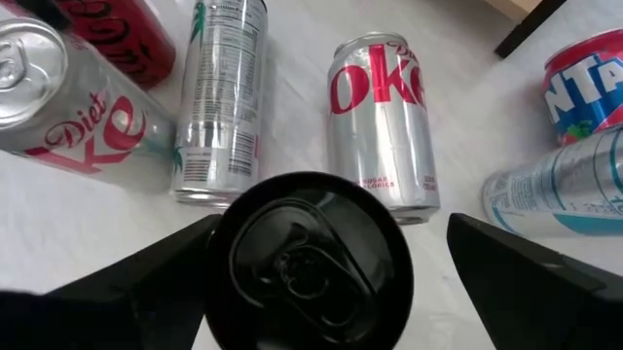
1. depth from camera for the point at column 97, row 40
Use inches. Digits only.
7.7
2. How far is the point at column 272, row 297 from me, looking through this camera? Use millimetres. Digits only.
84
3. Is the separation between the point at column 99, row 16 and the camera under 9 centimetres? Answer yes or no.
no
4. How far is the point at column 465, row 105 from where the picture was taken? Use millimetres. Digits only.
260
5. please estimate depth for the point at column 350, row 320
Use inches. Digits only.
3.2
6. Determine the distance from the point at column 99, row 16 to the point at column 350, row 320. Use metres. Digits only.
0.214
